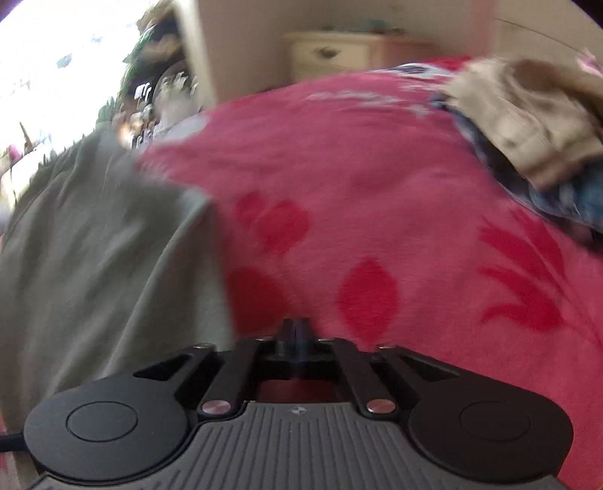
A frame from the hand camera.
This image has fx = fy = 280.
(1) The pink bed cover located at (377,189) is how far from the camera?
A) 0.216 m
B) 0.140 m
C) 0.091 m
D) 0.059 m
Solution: A
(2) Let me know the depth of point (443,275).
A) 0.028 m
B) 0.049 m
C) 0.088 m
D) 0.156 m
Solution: D
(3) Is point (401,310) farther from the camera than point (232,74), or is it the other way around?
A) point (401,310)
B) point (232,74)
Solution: B
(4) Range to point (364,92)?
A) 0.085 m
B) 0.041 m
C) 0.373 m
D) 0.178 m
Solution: C
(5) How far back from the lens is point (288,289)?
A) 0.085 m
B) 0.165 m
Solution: B
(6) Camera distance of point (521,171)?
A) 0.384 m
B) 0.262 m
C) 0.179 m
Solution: C
